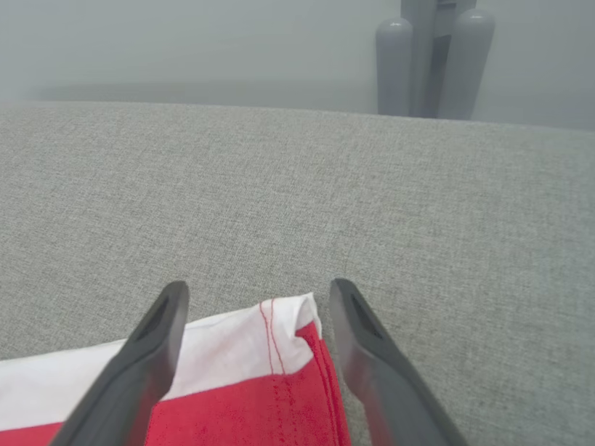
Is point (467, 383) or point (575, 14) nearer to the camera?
point (467, 383)

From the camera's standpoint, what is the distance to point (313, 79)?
464 millimetres

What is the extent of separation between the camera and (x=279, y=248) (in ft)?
0.575

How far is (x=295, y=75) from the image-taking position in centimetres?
46.6

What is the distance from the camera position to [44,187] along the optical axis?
0.233 metres

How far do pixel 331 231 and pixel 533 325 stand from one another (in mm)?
87

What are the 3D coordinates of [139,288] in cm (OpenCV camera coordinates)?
(-8.2, 3.3, 17.6)

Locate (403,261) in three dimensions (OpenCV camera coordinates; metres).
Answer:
(0.046, 0.017, 0.161)

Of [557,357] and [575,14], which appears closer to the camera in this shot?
[557,357]

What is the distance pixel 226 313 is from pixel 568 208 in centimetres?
15.3

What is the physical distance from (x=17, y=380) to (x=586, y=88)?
51.5 cm

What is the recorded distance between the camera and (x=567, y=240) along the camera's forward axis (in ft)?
0.508

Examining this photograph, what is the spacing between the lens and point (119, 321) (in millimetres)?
166

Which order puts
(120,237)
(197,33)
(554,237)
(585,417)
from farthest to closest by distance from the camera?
(197,33)
(120,237)
(554,237)
(585,417)

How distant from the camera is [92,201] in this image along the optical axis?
0.217m

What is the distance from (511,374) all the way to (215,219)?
14.6 cm

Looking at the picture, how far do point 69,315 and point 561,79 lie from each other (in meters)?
0.465

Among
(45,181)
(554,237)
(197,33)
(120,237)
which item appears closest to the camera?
(554,237)

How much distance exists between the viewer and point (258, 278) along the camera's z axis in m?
0.167

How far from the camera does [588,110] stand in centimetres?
39.5

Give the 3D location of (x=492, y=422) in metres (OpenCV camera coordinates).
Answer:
(0.065, 0.067, 0.121)

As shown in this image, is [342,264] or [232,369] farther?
[342,264]
